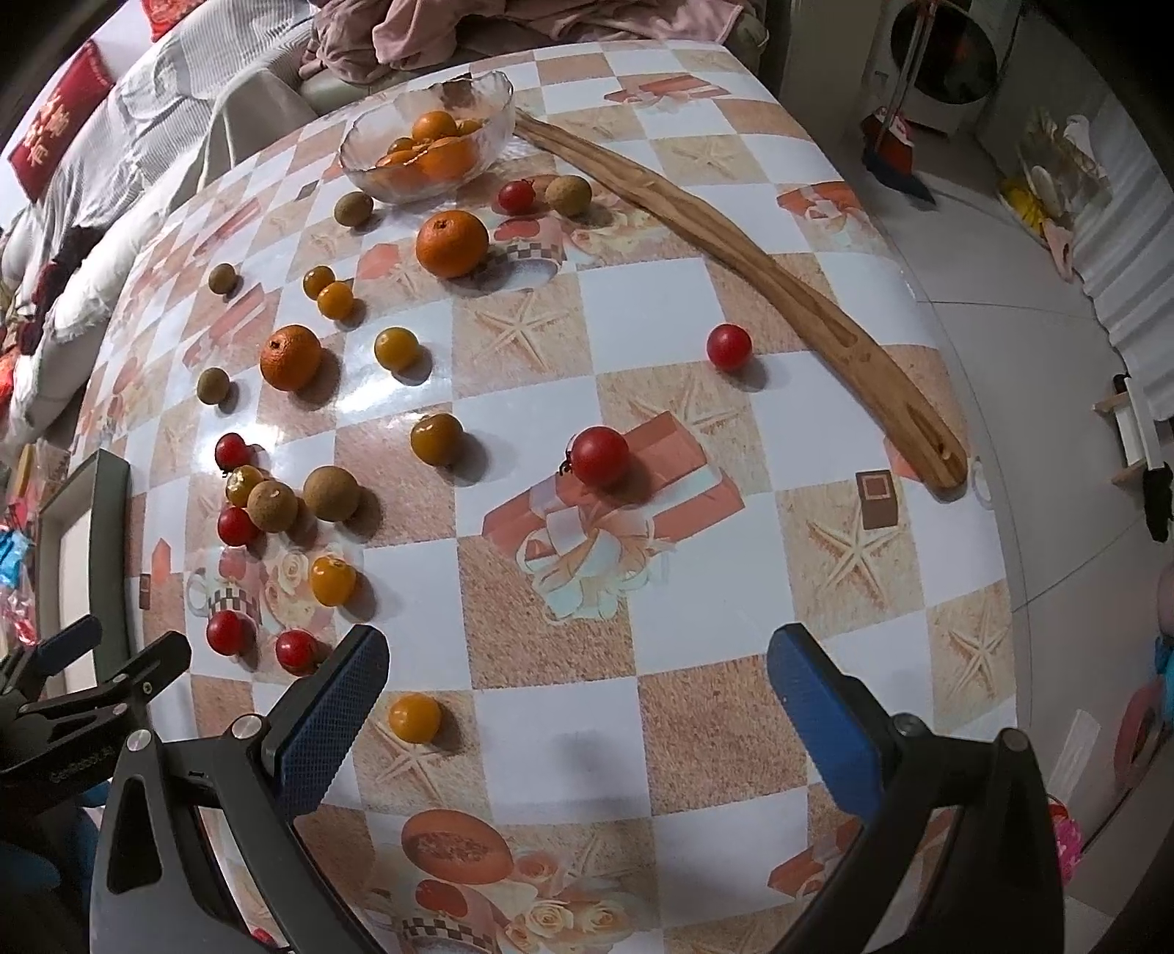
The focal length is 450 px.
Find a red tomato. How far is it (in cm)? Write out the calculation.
Location: (599, 456)
Edge pixels: (569, 443), (628, 473)
Apparent size = sqrt((628 - 569)^2 + (473 - 443)^2) = 66 px
Physical size: about 2.5 cm
Depth = focal length * physical size / apparent size = 450 * 2.5 / 66 = 17.0 cm
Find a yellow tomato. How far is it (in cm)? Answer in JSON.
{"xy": [415, 718], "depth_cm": 15.3}
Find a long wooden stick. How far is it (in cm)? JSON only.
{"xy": [771, 272], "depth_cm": 18.5}
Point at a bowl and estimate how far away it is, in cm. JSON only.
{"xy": [353, 147], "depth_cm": 21.6}
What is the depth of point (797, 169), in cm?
21.2
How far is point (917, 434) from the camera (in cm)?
15.7
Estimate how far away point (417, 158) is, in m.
0.189
